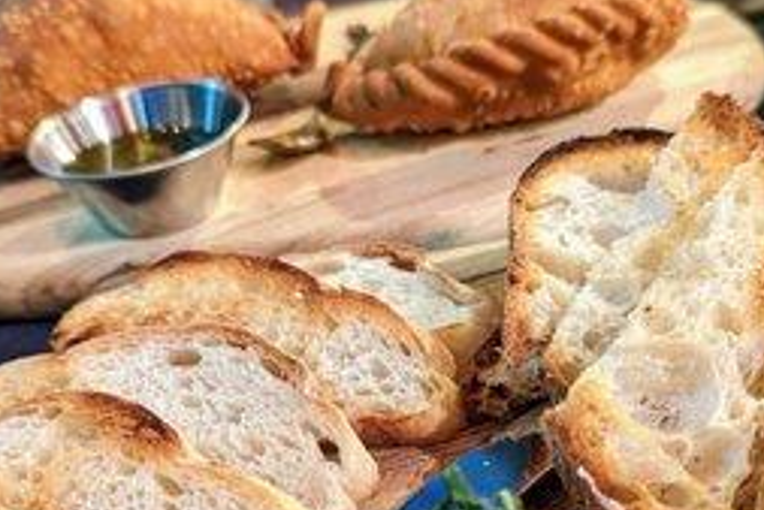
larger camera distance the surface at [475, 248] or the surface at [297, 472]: surface at [475, 248]
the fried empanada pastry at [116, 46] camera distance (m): 0.66
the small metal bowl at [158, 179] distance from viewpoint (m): 0.59
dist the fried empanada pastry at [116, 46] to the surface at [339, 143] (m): 0.08
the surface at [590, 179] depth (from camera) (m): 0.53
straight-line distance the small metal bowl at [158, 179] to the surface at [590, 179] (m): 0.13
